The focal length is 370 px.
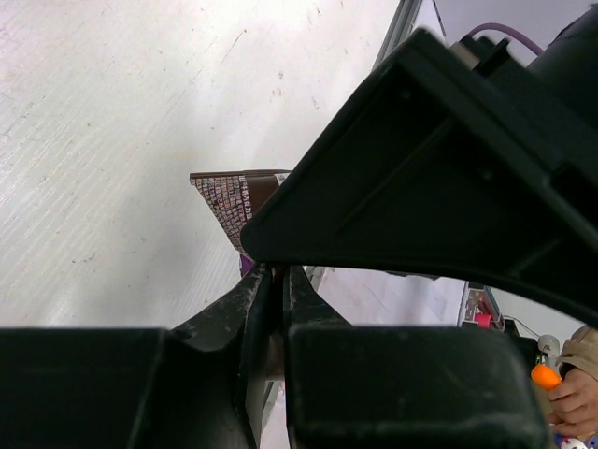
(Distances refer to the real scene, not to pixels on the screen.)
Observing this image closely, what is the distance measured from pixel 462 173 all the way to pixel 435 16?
64.1 centimetres

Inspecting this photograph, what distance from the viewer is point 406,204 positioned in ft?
0.348

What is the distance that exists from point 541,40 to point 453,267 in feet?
2.249

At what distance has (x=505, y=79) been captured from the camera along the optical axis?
10.1cm

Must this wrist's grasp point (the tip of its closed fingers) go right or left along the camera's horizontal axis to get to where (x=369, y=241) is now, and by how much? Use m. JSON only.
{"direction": "right", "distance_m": 0.029}

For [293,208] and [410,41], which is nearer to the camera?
[410,41]

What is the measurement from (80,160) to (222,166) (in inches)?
3.89

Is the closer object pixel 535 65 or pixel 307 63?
pixel 535 65

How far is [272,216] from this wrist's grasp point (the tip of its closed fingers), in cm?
3.3

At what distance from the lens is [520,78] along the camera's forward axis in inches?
3.95

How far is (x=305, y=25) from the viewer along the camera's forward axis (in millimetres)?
348

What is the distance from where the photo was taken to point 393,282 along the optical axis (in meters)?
0.503

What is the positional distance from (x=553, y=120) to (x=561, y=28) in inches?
25.27

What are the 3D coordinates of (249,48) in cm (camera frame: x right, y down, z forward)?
(-3.4, -14.4, 29.3)

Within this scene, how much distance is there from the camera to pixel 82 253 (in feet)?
0.654

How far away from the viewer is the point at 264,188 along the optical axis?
144 millimetres

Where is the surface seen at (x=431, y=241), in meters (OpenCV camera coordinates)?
(0.040, 0.004, 0.105)

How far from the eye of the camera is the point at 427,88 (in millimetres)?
91

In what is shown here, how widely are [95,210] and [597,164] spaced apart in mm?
220

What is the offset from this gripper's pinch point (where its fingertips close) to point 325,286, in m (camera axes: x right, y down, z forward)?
(0.039, 0.042, 0.219)

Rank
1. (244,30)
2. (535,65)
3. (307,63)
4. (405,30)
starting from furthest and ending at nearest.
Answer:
(405,30)
(307,63)
(244,30)
(535,65)

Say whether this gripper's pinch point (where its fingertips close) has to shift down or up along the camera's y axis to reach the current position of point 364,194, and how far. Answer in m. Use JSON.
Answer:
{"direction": "up", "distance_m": 0.027}

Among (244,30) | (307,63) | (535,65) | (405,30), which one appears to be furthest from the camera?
(405,30)

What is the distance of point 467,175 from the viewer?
0.330 ft

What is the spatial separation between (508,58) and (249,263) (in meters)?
0.106

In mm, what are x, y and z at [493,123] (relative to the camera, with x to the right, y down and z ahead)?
(48, -25, 87)
